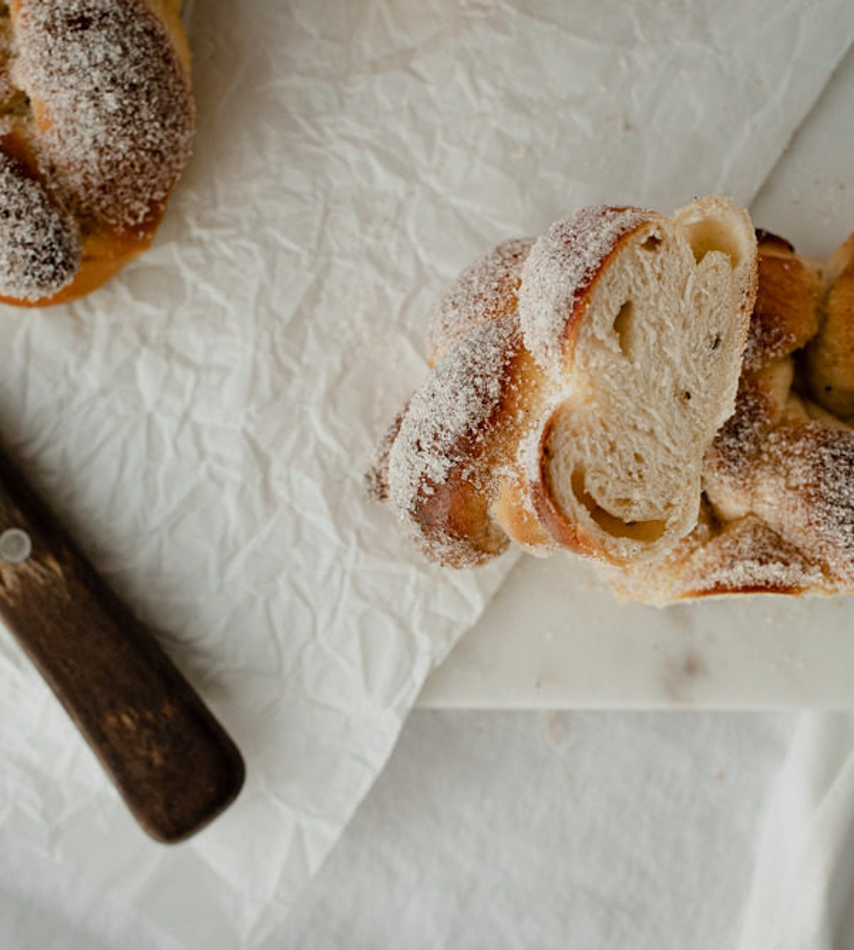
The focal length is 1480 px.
Tell me the distance from the camera to the braided bread loaf at (x=577, y=389). Roughly is fine.
40 cm
Using depth, how far is the braided bread loaf at (x=577, y=389) from pixel (x=400, y=561)? Roughly is fine.
13 cm
How far is pixel (x=400, y=561) from where the picture was taken? Roughly is fine.
51 cm
Is pixel (x=823, y=560) less than 30 cm from the camera?
No
Kindly provide the distance between pixel (x=605, y=439) and pixel (x=824, y=284). Roughly is fine.
11 cm
Find the depth of pixel (x=605, y=439). Roughly is fine.
41 cm
What's the z-distance of pixel (x=824, y=284) from the camera? Roughly is fine.
47 cm
